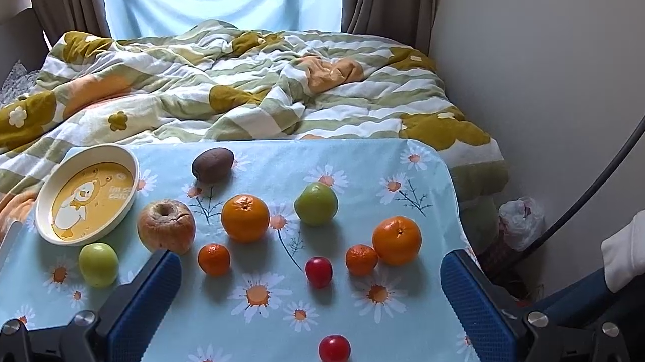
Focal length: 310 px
If a sheet were pulled sideways across the picture so it covered the red cherry tomato at (334, 349) before the kiwi, which side would it come from, left or right?
Answer:
right
Measuring in pixels up from the bottom edge of the photo, is the green apple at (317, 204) at a lesser height than the red cherry tomato at (334, 349)?
Answer:
no
Would the horizontal pixel coordinate of the centre be smaller than that of the fruit bowl at (89, 193)?
Answer:
no
Is it wrong to say that the kiwi sits left of the red cherry tomato at (334, 349) from the camera's point of view?
Answer:
no
To bring the camera into contact with one of the red cherry tomato at (334, 349) or the kiwi, which needs less travel?
Answer:
the red cherry tomato
With only the camera's flash lighting them and equally reflective surfaces, which should I tell someone will look dimmer, the red cherry tomato at (334, 349) or the kiwi?
Answer:
the kiwi
